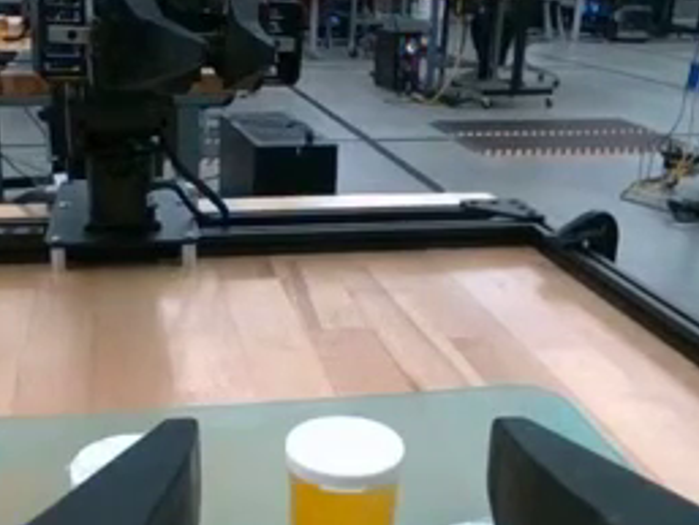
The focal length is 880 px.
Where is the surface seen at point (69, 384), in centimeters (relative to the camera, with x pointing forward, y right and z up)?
(51.3, -16.9, -7.4)

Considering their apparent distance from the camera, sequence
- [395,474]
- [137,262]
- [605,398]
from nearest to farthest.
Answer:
[395,474], [605,398], [137,262]

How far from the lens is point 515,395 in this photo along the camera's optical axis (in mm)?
389

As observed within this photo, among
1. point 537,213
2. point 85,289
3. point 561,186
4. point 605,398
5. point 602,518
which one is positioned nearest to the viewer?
point 602,518

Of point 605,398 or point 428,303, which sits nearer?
point 605,398

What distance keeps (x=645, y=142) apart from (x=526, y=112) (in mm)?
682

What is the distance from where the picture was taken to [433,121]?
4.709 m

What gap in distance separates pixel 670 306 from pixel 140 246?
0.417m

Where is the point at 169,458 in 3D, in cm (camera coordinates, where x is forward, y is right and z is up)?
(9.1, -1.9, -2.1)

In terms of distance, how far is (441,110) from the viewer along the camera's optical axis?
4.848 metres

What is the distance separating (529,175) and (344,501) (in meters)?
3.684

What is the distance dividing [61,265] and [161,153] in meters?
0.125

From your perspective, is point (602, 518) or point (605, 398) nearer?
point (602, 518)

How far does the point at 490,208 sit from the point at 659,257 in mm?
2683

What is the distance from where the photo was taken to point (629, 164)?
4332 millimetres

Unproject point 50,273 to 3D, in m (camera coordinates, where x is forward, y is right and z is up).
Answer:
(0.705, -0.247, -0.009)

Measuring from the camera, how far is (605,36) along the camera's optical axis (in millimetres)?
5358

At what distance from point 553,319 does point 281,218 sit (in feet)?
0.927

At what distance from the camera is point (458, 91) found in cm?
499.8

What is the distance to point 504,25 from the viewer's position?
5.097 metres

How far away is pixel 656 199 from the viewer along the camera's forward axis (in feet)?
13.405

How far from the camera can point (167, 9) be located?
57.3 cm
